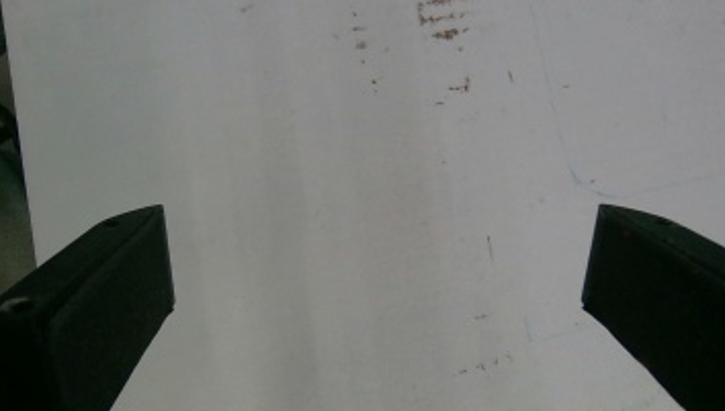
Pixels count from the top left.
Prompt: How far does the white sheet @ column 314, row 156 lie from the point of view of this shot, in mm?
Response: 245 mm.

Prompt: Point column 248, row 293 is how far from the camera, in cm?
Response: 23 cm from the camera.

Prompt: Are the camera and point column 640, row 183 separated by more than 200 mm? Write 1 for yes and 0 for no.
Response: 1

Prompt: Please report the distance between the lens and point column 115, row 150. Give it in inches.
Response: Looks like 9 in.

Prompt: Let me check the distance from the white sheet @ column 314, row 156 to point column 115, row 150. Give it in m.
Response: Estimated: 0.10 m.

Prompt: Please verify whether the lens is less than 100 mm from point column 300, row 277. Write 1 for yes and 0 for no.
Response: 0

